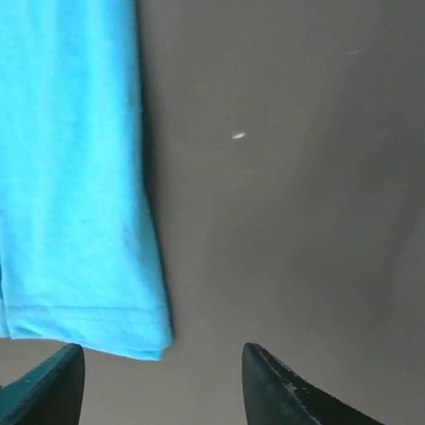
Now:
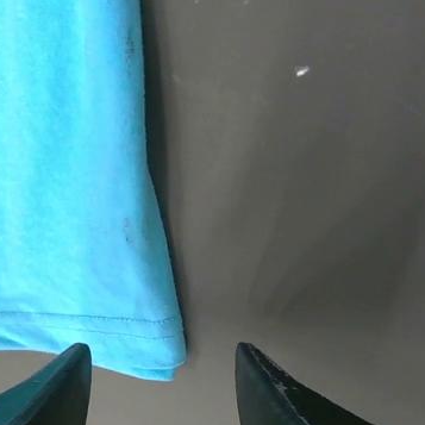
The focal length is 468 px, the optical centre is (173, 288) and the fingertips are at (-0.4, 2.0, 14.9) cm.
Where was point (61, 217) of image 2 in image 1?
[76, 226]
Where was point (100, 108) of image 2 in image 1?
[108, 143]
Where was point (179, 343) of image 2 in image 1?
[166, 328]
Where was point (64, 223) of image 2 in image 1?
[78, 231]
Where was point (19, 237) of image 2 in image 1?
[42, 244]
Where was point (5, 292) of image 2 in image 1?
[28, 289]
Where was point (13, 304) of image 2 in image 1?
[34, 299]
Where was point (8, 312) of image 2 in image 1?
[30, 306]
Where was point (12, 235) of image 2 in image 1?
[36, 242]
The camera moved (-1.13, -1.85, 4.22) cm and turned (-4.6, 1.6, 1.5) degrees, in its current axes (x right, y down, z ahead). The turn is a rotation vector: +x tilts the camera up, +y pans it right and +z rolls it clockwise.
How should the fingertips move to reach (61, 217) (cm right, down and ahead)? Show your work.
Same point in image 1: (76, 226)
Lens distortion: small
With the camera's turn undone = (76, 226) rotated by (4.6, -1.6, -1.5) degrees = (59, 190)
Disparity in y = 190 - 217 = -27 px
Pixels from centre = 190 - 288 = -98 px
Depth = (focal length * move down - pixels from centre * move ahead) / disparity = (468 * (-1.85) - (-98) * 4.22) / (-27) = (-865.8 - (-413.56)) / (-27) = -452.24 / (-27) = 16.7 cm
Right of the camera = (x - centre x) * depth / focal length = (61 - 173) * 16.7 / 468 = -4.0 cm
Down from the camera = (y - centre y) * depth / focal length = (217 - 288) * 16.7 / 468 = -2.5 cm
Offset = (right, down, depth) - fingertips = (-4.0, -2.5, 16.7) - (-0.4, 2.0, 14.9) = (-3.6, -4.5, 1.8) cm
Between the fingers? no
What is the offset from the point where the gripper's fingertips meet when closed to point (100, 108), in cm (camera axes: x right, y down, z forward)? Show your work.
Same point in image 1: (108, 143)
Lens distortion: small
With the camera's turn undone = (108, 143) rotated by (4.6, -1.6, -1.5) degrees = (88, 102)
Disparity in x = 88 - 100 = -12 px
Pixels from centre = 88 - 173 = -85 px
Depth = (focal length * move right - pixels from centre * move ahead) / disparity = (468 * (-1.13) - (-85) * 4.22) / (-12) = (-528.84 - (-358.7)) / (-12) = -170.14 / (-12) = 14.2 cm
Right of the camera = (x - centre x) * depth / focal length = (100 - 173) * 14.2 / 468 = -2.2 cm
Down from the camera = (y - centre y) * depth / focal length = (108 - 288) * 14.2 / 468 = -5.5 cm
Offset = (right, down, depth) - fingertips = (-2.2, -5.5, 14.2) - (-0.4, 2.0, 14.9) = (-1.8, -7.5, -0.7) cm
Between the fingers? no
